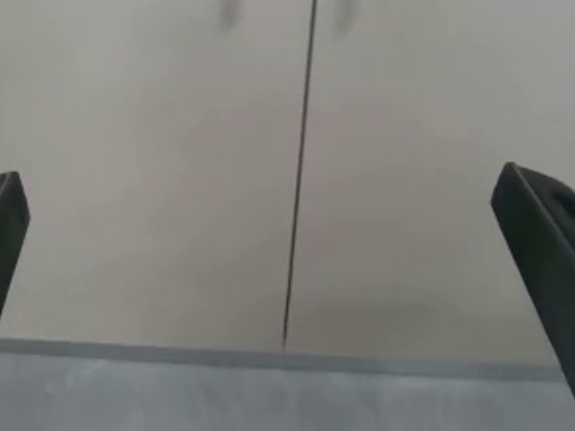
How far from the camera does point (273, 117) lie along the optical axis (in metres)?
0.531

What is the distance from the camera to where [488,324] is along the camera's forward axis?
73.7 cm

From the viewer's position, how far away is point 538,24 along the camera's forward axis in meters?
0.478

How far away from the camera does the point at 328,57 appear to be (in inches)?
19.37

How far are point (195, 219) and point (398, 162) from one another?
19.7cm

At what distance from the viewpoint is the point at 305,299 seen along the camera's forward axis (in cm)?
70.3

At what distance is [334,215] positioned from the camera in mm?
611

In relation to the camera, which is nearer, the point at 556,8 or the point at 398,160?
the point at 556,8

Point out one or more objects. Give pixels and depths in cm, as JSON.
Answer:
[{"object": "double cabinet doors", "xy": [306, 92], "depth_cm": 51.7}]

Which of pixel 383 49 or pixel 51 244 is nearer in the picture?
pixel 383 49

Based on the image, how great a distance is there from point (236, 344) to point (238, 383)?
0.446 feet

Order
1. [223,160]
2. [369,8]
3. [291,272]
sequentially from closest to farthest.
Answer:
[369,8] < [223,160] < [291,272]

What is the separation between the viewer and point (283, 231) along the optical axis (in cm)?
62.6

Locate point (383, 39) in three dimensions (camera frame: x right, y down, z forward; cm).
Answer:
(6.9, -13.0, 48.3)

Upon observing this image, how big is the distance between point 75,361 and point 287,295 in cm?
36.9

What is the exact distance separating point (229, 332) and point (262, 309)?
0.195ft

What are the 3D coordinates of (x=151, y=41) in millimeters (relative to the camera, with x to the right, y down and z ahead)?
(-105, -132, 479)

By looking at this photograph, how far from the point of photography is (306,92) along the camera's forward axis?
1.696ft
